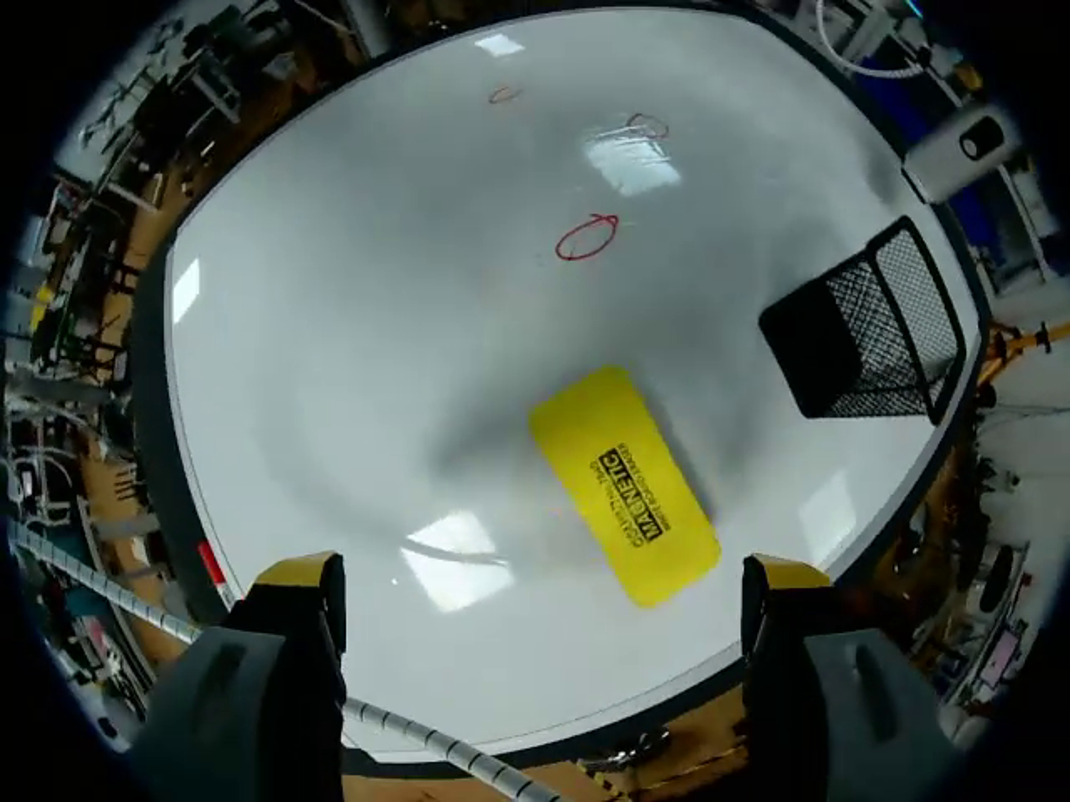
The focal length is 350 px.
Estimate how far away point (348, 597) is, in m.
0.170
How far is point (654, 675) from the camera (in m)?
0.164
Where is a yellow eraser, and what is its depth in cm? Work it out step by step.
Position in the image: (596, 433)
Endpoints: (581, 514), (673, 460)
Apparent size = √((673 − 581)² + (514 − 460)²) = 107 px
Physical size ≈ 4.7 cm
Depth = focal length × physical size / apparent size = 350 × 4.7 / 107 = 15.4 cm
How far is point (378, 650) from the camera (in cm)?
16.8
